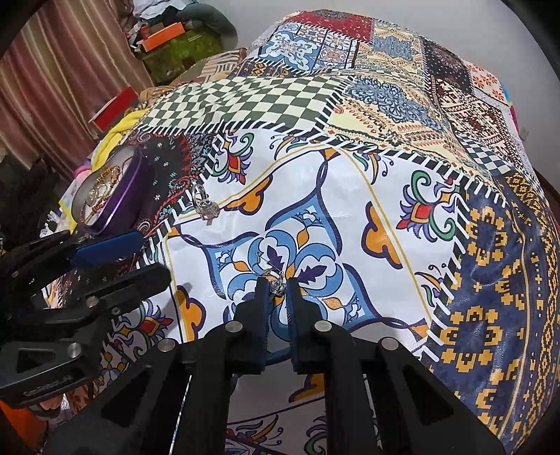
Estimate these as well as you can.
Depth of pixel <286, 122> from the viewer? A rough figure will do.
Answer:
0.15 metres
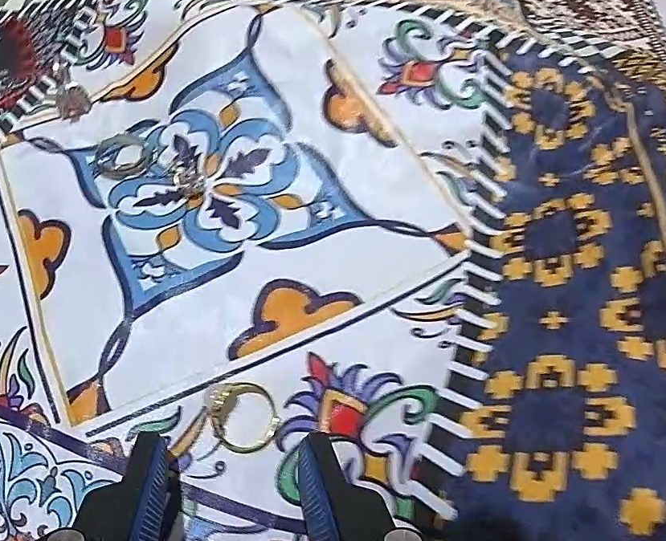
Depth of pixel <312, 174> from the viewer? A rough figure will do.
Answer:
0.18 metres
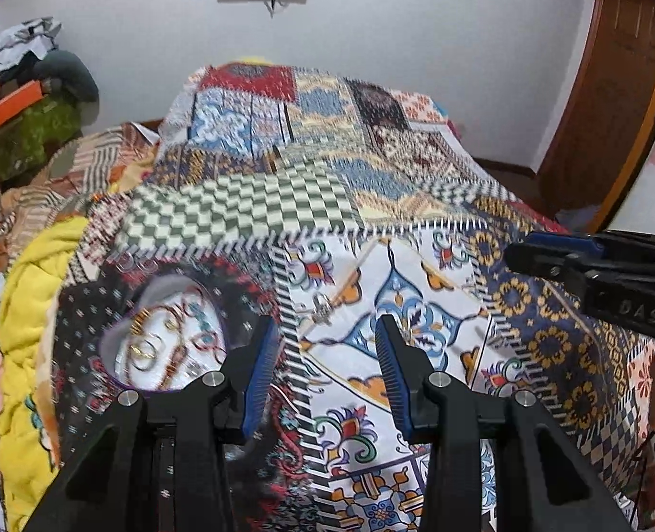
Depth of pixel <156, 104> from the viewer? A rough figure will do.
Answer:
1.17 metres
